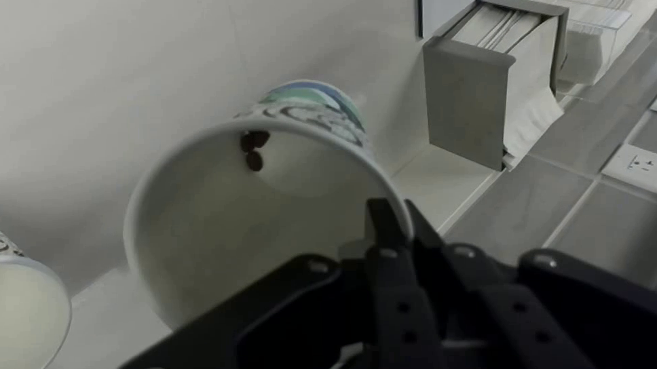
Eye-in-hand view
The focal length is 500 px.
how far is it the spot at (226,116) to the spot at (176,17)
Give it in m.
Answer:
about 0.096 meters
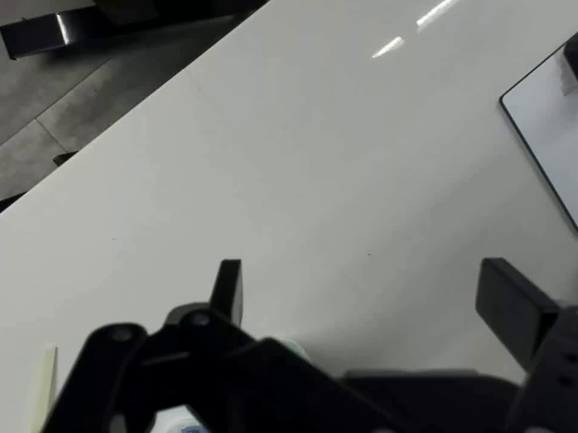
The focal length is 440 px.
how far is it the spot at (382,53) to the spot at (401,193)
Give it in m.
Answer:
about 0.141 meters
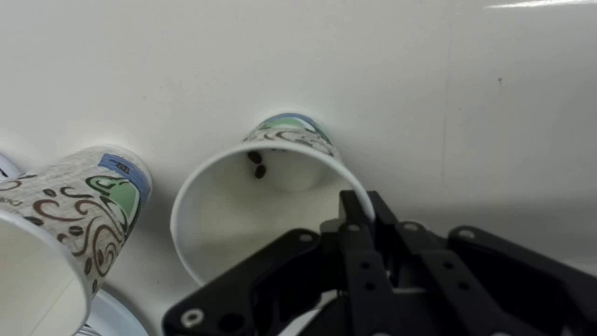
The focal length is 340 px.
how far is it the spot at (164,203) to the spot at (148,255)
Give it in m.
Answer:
about 0.058 meters
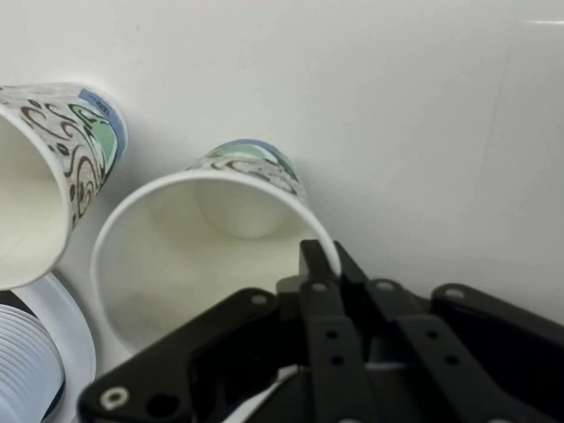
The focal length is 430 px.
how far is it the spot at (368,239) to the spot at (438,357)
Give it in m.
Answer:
about 0.209 meters
